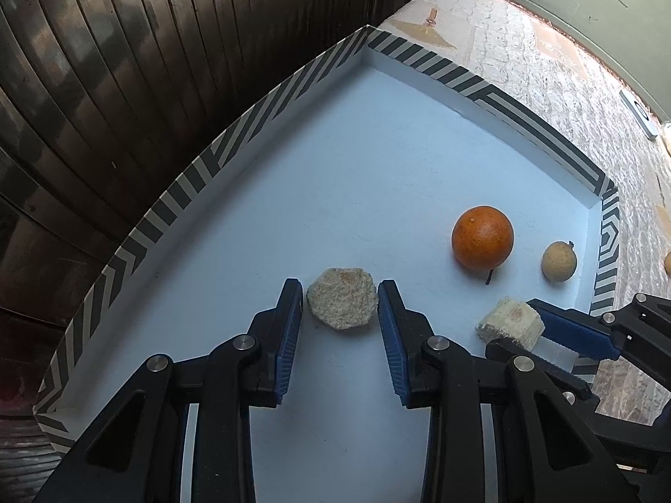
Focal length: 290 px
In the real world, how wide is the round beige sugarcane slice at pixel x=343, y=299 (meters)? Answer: 0.030 meters
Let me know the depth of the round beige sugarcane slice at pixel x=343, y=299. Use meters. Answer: 0.117 meters
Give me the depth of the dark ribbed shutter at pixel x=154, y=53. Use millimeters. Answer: 162 millimeters
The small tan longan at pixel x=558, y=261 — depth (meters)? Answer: 0.129 meters
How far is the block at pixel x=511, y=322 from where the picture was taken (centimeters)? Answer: 10.8 centimeters
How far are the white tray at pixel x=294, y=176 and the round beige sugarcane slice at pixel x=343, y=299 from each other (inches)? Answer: 3.0 inches
